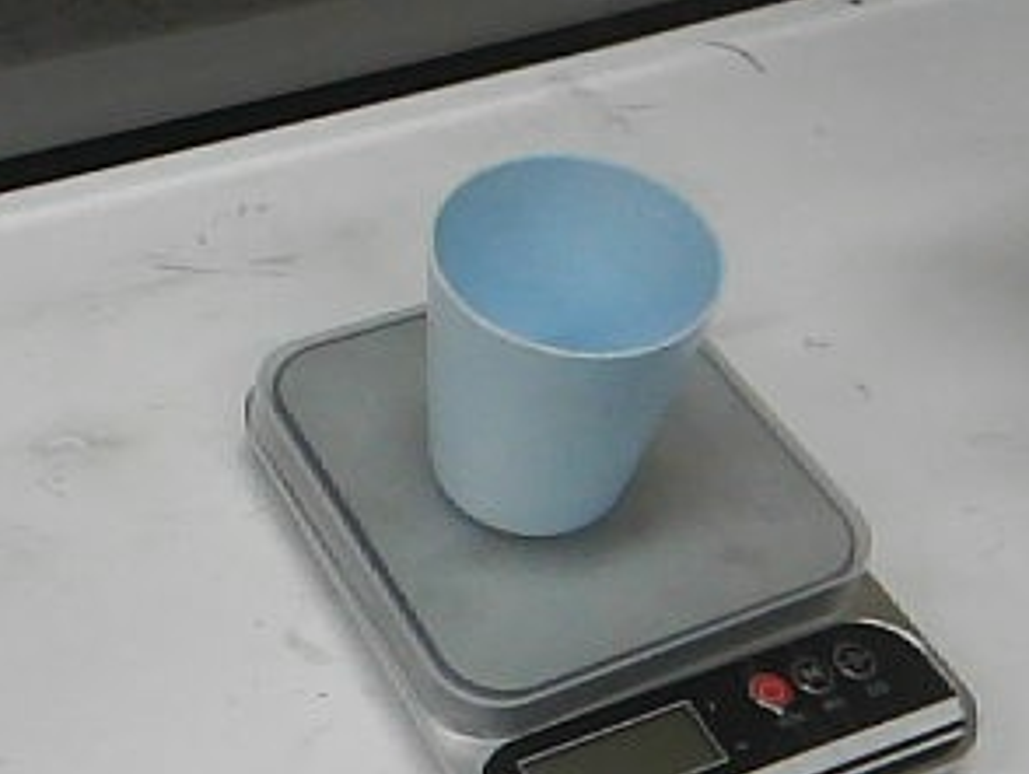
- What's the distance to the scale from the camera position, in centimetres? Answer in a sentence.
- The camera is separated from the scale by 47.2 cm.
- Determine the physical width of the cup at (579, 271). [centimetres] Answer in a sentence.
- For the cup at (579, 271), the width is 6.7 cm.
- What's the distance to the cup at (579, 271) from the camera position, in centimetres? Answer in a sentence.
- The distance between the lens and the cup at (579, 271) is 46.9 cm.
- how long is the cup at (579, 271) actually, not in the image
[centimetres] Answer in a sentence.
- Tip to tip, the cup at (579, 271) measures about 10.0 cm.
